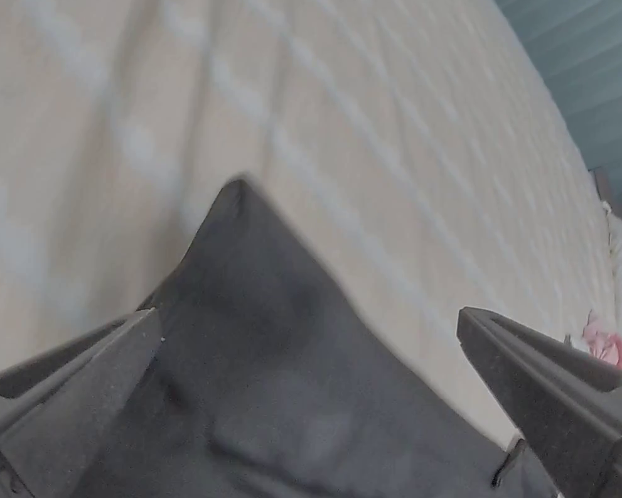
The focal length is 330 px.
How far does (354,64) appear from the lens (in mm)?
264

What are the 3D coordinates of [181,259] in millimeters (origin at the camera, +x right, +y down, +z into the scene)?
(-66, 7, 162)

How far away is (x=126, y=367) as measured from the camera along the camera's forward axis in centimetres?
8.3

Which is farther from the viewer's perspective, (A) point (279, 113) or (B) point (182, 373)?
(A) point (279, 113)

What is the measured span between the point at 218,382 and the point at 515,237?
0.429 metres

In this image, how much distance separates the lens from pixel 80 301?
0.432ft

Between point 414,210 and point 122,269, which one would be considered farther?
point 414,210

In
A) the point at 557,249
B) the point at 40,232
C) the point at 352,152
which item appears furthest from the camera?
the point at 557,249

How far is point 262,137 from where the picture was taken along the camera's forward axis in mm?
197

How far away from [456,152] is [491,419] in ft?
1.002

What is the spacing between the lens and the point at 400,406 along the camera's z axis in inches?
9.20

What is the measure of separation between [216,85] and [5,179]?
12.9 centimetres

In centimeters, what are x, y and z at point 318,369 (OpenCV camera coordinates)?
(0.4, 7.0, 19.1)

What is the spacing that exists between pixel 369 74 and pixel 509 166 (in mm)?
317

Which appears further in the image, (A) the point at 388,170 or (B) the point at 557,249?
(B) the point at 557,249

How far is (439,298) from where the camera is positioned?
290 millimetres

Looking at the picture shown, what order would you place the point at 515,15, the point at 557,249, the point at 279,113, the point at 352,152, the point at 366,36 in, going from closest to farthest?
the point at 279,113 < the point at 352,152 < the point at 366,36 < the point at 557,249 < the point at 515,15

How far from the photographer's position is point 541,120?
2.238 ft

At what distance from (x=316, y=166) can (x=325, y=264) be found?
67mm

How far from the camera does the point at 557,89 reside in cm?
112.1

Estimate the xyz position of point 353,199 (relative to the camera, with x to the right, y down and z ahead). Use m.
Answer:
(0.031, -0.036, 0.241)

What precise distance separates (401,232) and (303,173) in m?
0.104

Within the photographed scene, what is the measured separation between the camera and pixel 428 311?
0.280 meters
